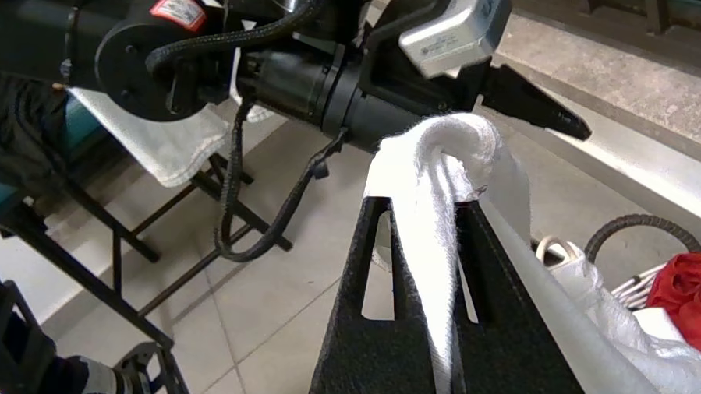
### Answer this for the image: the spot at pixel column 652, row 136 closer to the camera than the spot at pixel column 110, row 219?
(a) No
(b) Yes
(b) Yes

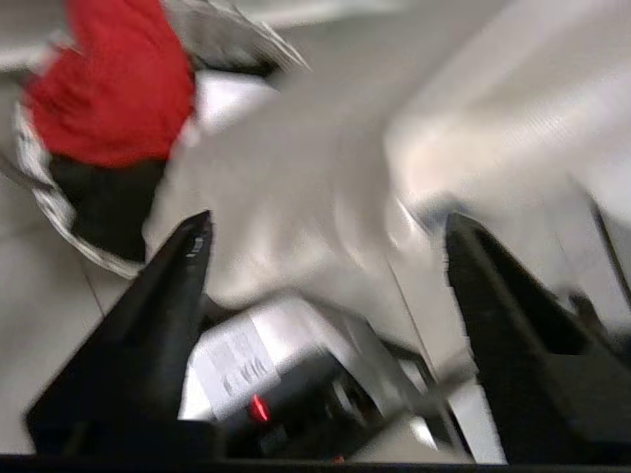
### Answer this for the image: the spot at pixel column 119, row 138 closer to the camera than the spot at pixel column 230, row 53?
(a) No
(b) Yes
(b) Yes

